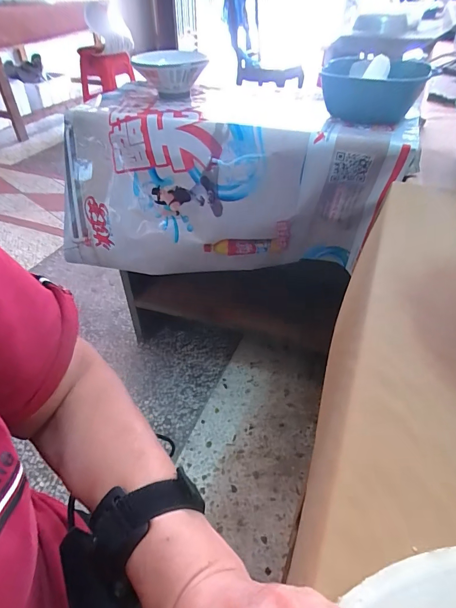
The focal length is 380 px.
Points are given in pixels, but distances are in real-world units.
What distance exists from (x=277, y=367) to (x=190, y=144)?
76.0 cm

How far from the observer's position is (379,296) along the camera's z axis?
0.402m

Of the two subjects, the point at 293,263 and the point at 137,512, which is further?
the point at 293,263

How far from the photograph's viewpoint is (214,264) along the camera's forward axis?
928 mm

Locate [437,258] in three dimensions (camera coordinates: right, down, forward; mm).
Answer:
(238, -52, 427)

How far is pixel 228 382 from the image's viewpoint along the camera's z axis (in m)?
1.204

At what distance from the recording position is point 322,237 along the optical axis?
857 millimetres

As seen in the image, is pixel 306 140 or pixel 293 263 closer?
pixel 306 140

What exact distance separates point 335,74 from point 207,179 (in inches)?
12.83

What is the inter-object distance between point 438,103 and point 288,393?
942 millimetres

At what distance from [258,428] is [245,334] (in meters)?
0.349

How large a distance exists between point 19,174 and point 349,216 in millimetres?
2472

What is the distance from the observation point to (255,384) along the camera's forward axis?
3.924 feet

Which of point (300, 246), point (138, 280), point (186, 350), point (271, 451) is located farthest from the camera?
point (186, 350)

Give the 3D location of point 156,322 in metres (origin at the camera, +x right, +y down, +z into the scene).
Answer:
(-0.269, 0.068, 1.413)

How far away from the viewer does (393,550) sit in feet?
0.715

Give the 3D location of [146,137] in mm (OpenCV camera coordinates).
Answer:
(-178, -361, 817)

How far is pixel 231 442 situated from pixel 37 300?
917mm

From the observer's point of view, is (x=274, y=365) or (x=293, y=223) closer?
(x=293, y=223)

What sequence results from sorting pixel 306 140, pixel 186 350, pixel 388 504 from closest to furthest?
1. pixel 388 504
2. pixel 306 140
3. pixel 186 350

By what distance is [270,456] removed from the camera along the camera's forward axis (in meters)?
1.028

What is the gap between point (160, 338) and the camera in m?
1.396

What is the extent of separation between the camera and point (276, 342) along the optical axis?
128.8 centimetres
